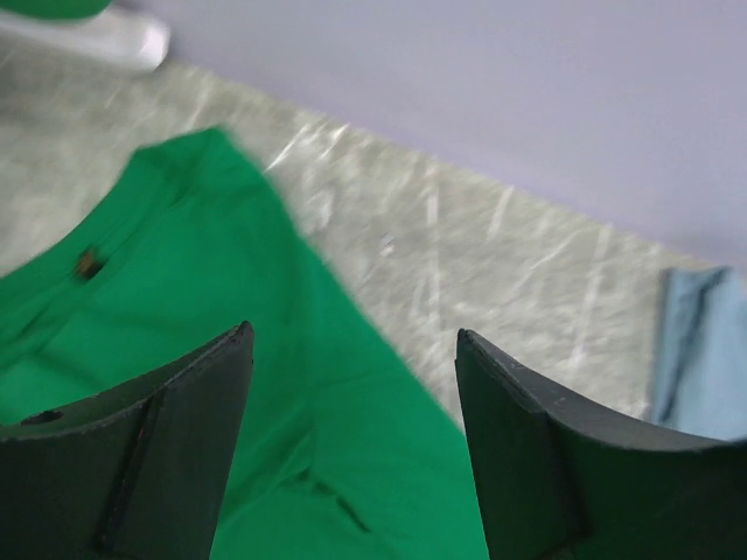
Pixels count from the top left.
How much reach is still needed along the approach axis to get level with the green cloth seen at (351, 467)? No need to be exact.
3 cm
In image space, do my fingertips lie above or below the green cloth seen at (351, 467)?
above
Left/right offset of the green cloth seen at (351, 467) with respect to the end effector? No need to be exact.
1 cm left
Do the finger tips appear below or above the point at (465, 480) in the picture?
above
